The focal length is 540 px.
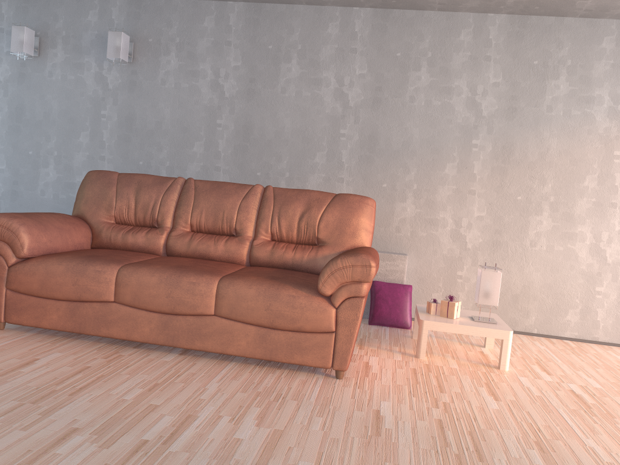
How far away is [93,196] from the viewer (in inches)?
143

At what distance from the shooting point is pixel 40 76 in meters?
4.75

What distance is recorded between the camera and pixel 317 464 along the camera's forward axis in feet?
6.02

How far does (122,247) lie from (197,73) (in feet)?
5.95

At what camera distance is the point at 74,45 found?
4695mm

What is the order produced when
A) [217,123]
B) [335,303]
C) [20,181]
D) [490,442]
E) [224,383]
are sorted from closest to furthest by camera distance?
[490,442] → [224,383] → [335,303] → [217,123] → [20,181]

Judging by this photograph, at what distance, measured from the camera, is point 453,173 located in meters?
4.27

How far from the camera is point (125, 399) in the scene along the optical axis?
7.31 feet

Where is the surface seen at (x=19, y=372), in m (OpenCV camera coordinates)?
(-1.31, 0.63, 2.41)

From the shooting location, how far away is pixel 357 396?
99.1 inches

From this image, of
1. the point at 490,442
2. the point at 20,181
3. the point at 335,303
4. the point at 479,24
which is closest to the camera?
the point at 490,442

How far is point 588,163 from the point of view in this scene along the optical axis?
4.13 meters

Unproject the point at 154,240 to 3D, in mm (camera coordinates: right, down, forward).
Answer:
(-999, 49, 3454)

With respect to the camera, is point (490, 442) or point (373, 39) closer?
point (490, 442)

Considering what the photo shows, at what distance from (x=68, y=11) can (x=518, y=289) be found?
4.47 m

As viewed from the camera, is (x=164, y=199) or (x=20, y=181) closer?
(x=164, y=199)

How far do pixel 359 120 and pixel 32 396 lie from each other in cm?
311

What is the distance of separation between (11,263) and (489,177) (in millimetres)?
3370

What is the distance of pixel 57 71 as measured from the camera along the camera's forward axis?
15.5 ft

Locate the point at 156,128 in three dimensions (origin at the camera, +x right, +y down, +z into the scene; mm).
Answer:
(-1320, -898, 4619)

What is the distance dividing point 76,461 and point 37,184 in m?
3.72

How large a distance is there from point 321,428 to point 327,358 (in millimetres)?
611
